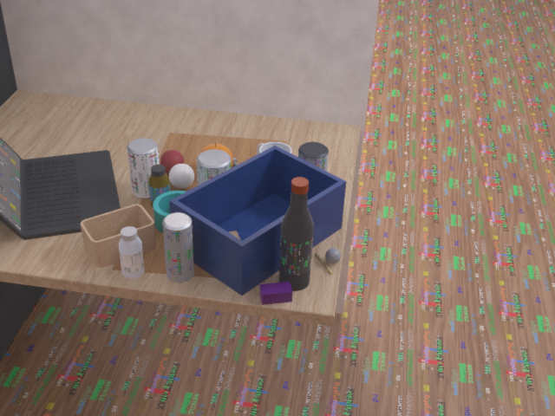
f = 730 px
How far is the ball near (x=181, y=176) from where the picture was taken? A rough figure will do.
163 cm
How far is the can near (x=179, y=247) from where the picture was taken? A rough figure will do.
135 cm
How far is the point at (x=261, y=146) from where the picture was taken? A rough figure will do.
167 cm
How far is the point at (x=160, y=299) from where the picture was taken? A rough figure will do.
140 cm
